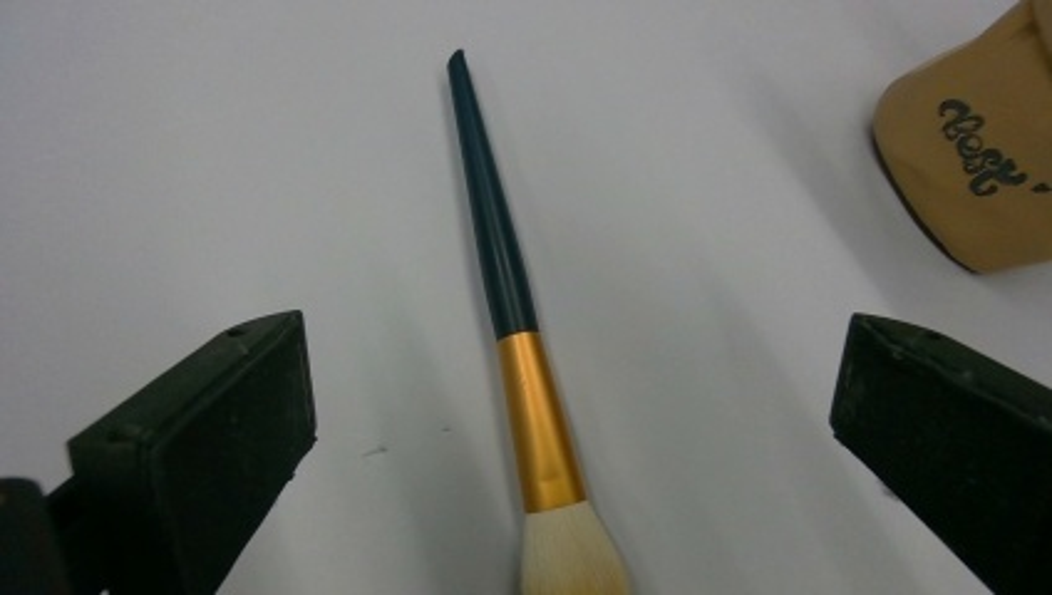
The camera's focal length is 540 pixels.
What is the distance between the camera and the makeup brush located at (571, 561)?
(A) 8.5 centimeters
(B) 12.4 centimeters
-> B
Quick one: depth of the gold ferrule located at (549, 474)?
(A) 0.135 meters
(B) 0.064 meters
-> A
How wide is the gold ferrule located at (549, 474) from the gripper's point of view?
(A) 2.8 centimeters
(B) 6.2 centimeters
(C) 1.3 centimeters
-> C
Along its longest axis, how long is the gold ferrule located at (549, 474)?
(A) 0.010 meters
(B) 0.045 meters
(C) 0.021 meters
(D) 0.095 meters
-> B
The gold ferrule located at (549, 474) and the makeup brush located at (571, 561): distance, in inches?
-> 0.8 inches
